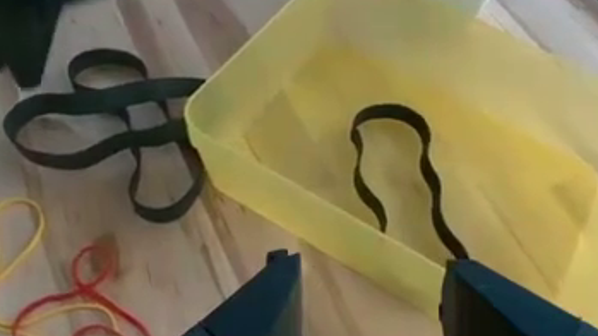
What's the distance to the spot at pixel [120, 290] from the camera position? No need to be exact. Tell me briefly.
Approximately 329 mm.
Check: the spot at pixel [444, 59] nearer than 280 mm to camera?
no
At what distance from the camera does the spot at pixel [239, 91] appear? No need to be exact. Tell me briefly.
Its depth is about 374 mm.
